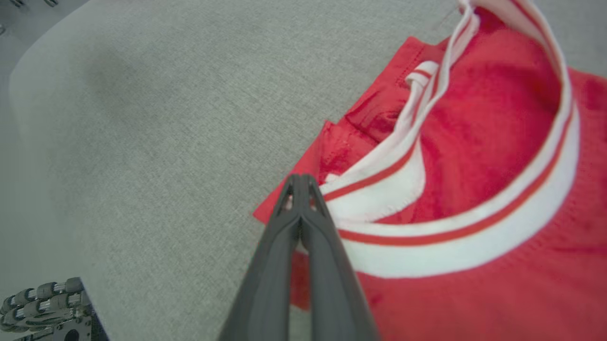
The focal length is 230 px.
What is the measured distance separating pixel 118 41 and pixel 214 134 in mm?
182

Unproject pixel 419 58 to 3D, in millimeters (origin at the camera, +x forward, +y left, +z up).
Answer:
(137, -71, 66)

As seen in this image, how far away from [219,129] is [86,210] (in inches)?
4.36

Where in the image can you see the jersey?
(473, 166)

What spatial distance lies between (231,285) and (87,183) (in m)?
0.140

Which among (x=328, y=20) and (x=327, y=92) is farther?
(x=328, y=20)

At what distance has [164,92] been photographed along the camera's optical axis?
18.4 centimetres

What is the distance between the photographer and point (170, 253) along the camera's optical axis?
0.432ft

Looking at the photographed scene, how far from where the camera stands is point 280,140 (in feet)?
0.474

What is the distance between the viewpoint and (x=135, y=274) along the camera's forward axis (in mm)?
132

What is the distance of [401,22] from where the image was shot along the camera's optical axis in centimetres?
17.9

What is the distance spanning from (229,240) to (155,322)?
0.058 m

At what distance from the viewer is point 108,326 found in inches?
4.93

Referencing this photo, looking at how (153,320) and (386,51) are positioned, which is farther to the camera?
(386,51)

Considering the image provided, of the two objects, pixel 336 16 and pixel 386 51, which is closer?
pixel 386 51

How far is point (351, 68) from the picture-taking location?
161mm

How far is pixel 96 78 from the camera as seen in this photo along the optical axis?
0.694ft

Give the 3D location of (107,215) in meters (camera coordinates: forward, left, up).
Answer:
(0.151, 0.131, -0.032)
